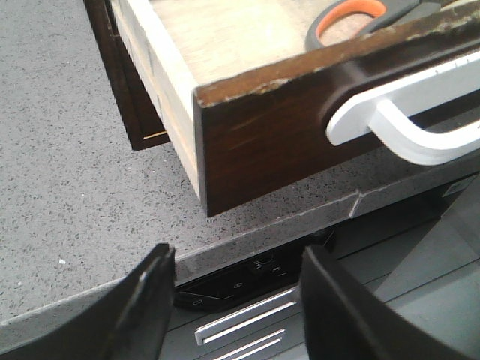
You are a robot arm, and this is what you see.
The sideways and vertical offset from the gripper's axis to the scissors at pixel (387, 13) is 3.8 inches to the right and 3.1 inches up.
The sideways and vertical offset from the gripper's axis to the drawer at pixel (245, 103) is 0.1 inches to the right and 1.9 inches up.
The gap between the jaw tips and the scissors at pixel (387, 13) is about 8.0 inches.
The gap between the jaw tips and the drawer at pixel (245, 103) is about 2.2 inches.
